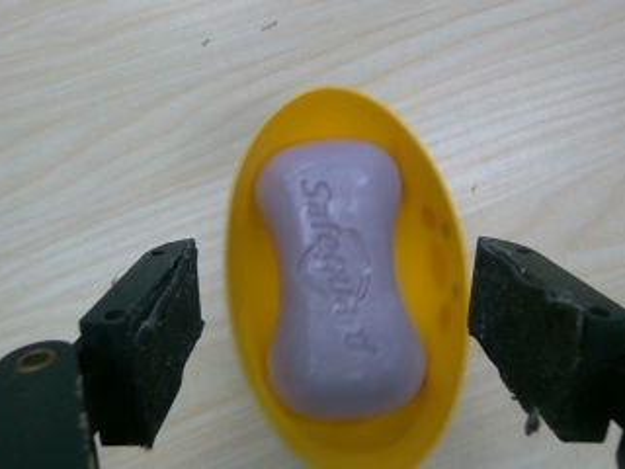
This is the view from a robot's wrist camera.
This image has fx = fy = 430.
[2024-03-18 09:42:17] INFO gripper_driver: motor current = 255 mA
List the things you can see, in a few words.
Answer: Soap bar, yellow dish, gripper fingers, wooden surface
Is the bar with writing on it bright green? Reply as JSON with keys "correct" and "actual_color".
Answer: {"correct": false, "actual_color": "light purple"}
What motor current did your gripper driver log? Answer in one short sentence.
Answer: The logged motor current was 255 mA.
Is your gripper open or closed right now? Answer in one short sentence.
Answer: My gripper is open.
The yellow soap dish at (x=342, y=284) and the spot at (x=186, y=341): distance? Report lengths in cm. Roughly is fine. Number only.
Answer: 6
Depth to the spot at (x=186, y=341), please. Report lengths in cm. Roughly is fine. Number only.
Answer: 9
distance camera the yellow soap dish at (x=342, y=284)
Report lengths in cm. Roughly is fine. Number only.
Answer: 13
